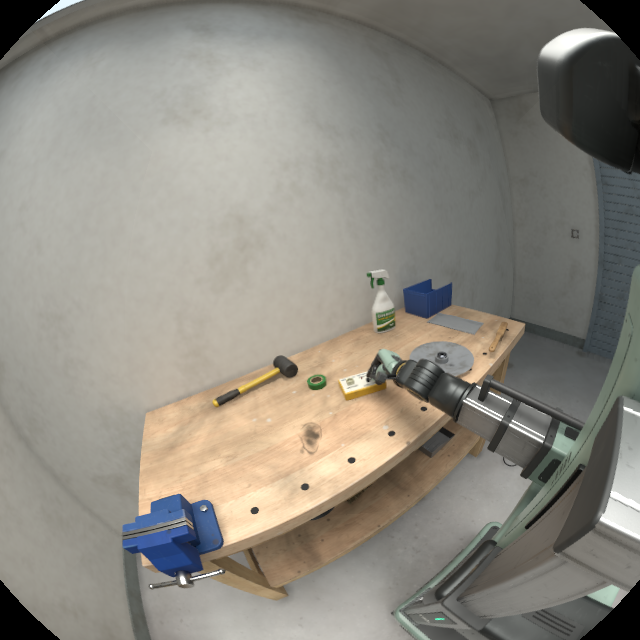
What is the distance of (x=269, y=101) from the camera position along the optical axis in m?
0.696

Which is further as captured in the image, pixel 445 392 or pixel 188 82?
pixel 188 82

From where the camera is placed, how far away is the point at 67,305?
53.2 centimetres

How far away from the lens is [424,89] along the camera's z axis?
103.5 cm

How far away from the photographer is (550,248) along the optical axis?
67.07 inches

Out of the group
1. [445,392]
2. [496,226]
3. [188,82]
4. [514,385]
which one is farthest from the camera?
[496,226]

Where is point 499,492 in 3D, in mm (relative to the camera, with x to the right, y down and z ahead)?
(987, 948, 874)

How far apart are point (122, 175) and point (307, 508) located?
106.5 centimetres

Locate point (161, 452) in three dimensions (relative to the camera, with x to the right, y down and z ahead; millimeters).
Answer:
(-467, 391, 555)

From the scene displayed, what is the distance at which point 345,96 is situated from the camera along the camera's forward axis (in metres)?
0.830

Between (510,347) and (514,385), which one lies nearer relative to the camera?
(510,347)

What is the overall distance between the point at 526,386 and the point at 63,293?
2.856 metres

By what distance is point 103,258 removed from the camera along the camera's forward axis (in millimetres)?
579

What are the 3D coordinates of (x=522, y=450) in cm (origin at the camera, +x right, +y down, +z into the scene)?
(32.0, 20.6, 26.1)

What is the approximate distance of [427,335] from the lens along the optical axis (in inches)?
37.39

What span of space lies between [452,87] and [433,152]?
0.917m

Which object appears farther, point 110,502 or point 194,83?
point 110,502

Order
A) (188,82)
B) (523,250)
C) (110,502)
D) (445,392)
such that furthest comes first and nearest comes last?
(523,250) > (110,502) > (188,82) > (445,392)

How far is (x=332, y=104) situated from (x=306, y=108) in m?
0.145

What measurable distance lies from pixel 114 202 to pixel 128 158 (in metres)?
0.160

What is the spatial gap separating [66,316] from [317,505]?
0.958 metres

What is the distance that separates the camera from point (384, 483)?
97.0 centimetres

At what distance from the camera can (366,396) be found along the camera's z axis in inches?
27.20
